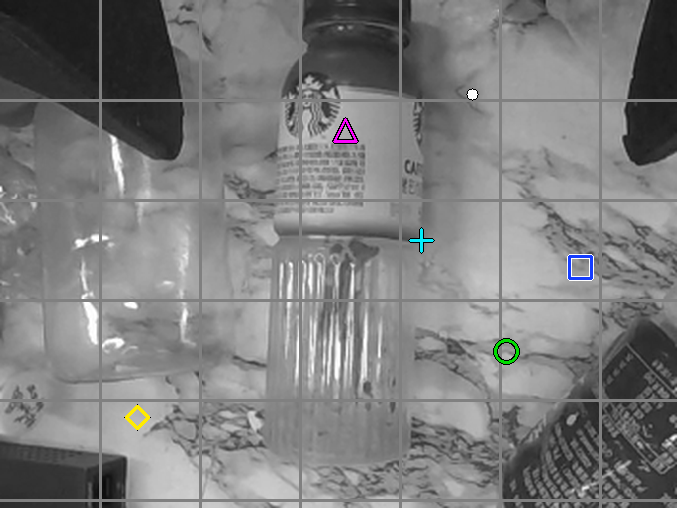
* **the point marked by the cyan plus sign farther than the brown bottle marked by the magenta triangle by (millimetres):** 40
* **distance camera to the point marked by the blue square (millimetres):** 262
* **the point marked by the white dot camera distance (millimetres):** 282
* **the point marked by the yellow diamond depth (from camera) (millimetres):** 343
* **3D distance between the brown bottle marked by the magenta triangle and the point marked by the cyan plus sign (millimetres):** 62
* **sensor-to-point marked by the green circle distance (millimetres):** 273
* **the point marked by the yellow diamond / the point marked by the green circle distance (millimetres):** 173
